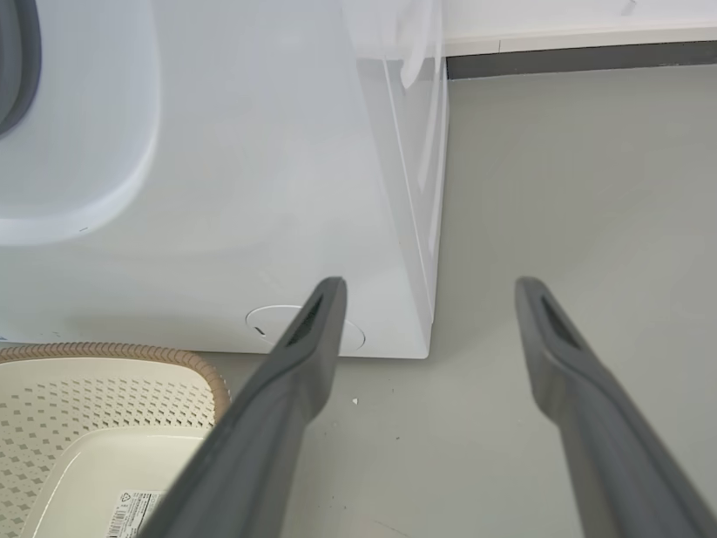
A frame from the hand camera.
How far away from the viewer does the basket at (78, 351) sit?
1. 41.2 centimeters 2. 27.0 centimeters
1
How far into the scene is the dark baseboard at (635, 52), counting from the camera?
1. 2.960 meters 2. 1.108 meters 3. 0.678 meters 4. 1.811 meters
3
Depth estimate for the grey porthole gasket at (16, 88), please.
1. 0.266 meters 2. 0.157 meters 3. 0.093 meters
1
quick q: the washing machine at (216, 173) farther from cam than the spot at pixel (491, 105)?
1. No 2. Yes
1
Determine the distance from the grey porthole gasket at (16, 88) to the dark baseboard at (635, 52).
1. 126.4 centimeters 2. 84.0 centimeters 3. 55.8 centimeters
2
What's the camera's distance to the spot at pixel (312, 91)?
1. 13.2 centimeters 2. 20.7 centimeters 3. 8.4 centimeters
2
